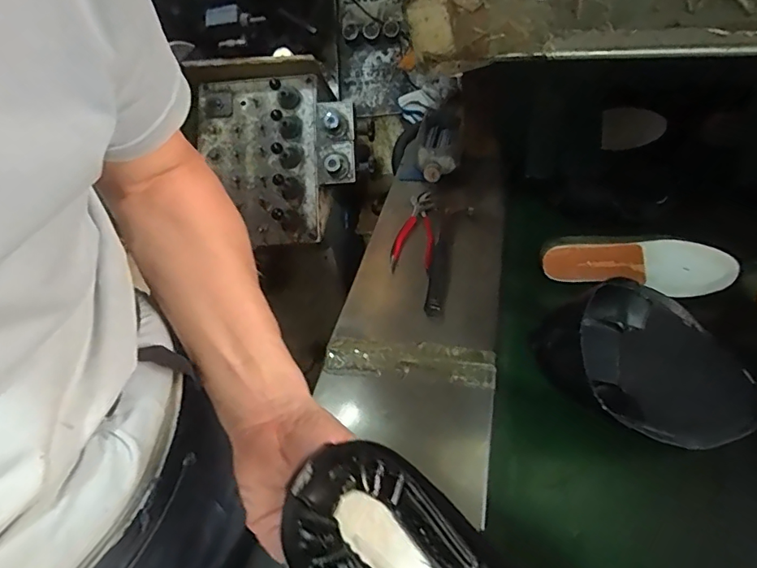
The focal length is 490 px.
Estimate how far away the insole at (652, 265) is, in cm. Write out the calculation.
Edges: (544, 251), (738, 277)
Real size across the line of sight ≈ 27.5 cm
Size in the image = √((738 - 544)² + (277 - 251)²) = 196 px
Distance from the camera = focal length · real size / size in the image = 490 · 27.5 / 196 = 68.8 cm
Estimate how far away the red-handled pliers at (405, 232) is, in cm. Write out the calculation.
Edges: (429, 191), (391, 271)
Real size across the line of sight ≈ 14.7 cm
Size in the image = √((429 - 391)² + (271 - 191)²) = 89 px
Distance from the camera = focal length · real size / size in the image = 490 · 14.7 / 89 = 80.9 cm
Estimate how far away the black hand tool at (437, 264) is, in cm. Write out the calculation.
Edges: (444, 212), (434, 317)
Real size across the line of sight ≈ 16.1 cm
Size in the image = √((444 - 434)² + (317 - 212)²) = 105 px
Distance from the camera = focal length · real size / size in the image = 490 · 16.1 / 105 = 75.1 cm
